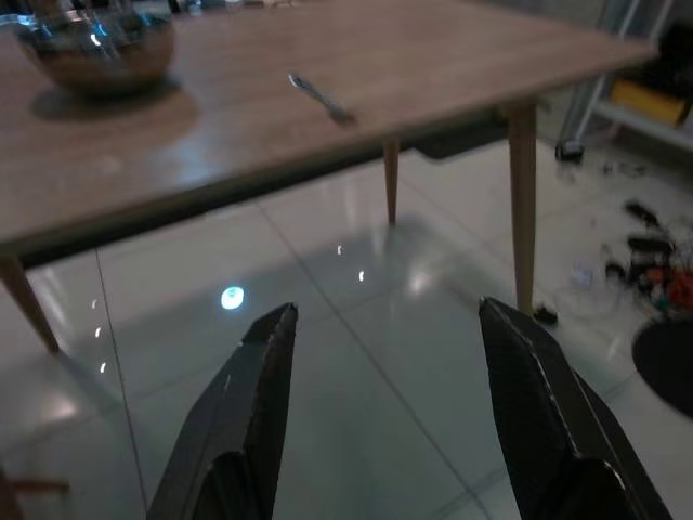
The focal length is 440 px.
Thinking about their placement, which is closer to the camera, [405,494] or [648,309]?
[405,494]

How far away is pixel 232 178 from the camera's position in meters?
0.370

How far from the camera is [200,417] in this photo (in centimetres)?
7.4

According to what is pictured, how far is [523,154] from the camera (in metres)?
0.791

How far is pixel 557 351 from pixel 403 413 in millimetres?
902

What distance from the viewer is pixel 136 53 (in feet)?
1.559

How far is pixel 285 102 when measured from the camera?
468 millimetres

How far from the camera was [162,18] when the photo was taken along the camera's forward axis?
1.751 ft

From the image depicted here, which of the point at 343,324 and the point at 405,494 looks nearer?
the point at 405,494

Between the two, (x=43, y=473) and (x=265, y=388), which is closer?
(x=265, y=388)

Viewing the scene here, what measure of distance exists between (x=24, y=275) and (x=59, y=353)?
0.216 m

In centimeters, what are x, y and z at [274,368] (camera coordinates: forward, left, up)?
(8.5, 1.4, -2.1)

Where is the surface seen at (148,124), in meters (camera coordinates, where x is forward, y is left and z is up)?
(0.440, 0.200, 0.133)

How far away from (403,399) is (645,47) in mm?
743

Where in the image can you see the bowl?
[103, 50]

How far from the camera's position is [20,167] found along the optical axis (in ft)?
1.254

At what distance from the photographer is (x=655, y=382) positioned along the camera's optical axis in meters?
0.986
